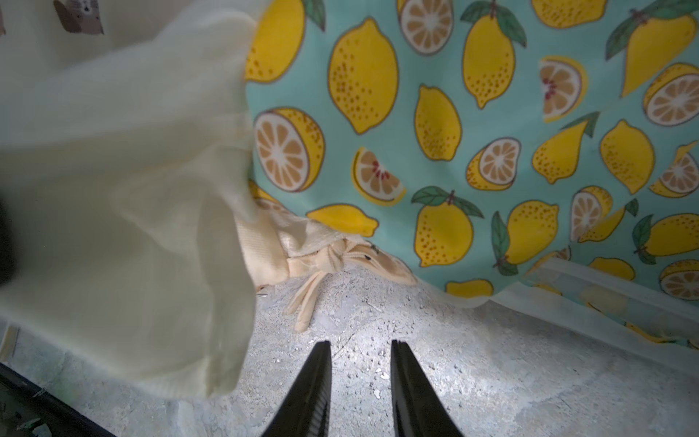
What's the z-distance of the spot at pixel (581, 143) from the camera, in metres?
0.095
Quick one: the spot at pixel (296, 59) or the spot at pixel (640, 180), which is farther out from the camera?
spot at pixel (640, 180)
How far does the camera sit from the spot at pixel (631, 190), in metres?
0.098
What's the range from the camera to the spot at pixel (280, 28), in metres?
0.071
